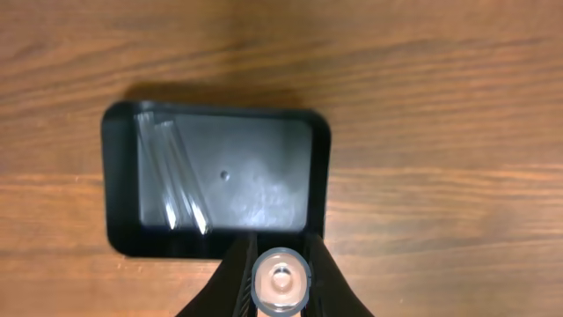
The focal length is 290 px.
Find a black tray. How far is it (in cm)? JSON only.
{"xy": [262, 146], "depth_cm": 27.2}
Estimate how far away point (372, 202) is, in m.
0.285
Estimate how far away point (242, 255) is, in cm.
7.4
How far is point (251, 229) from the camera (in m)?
0.282
